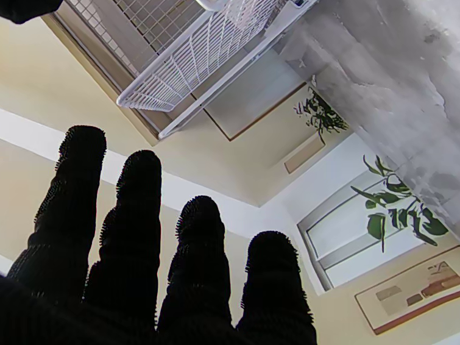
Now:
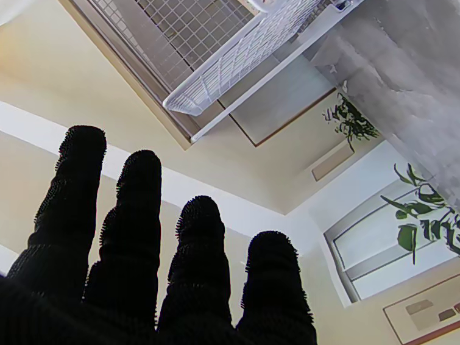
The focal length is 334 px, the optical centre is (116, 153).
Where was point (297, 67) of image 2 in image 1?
[268, 61]
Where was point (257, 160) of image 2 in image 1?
[231, 153]
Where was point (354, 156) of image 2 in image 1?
[325, 148]
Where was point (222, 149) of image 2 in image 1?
[195, 143]
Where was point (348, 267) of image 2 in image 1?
[321, 257]
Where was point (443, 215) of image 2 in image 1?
[409, 204]
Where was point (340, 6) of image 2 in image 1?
[299, 2]
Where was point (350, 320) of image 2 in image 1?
[324, 308]
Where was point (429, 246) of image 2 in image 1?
[397, 234]
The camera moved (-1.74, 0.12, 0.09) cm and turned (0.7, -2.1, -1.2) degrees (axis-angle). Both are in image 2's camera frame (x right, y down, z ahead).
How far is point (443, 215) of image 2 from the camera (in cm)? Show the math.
In image 1: (409, 204)
Lens distortion: too large to triangulate
Estimated depth ≈ 46.2 cm
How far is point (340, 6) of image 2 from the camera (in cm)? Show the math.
In image 1: (299, 2)
Lens distortion: small
Corrected for the turn = (299, 2) rotated by (-0.7, 2.1, 1.2) degrees = (317, 8)
Parallax in x = 317 − 340 = -23 px
Pixels from centre = 317 − 116 = 201 px
Depth = (focal length × move right − pixels from centre × move ahead) ÷ parallax = (334 × (-1.74) − 201 × 0.09) ÷ (-23) = (-581.16 − 18.09) ÷ (-23) = -599.25 ÷ (-23) = 26.1 cm
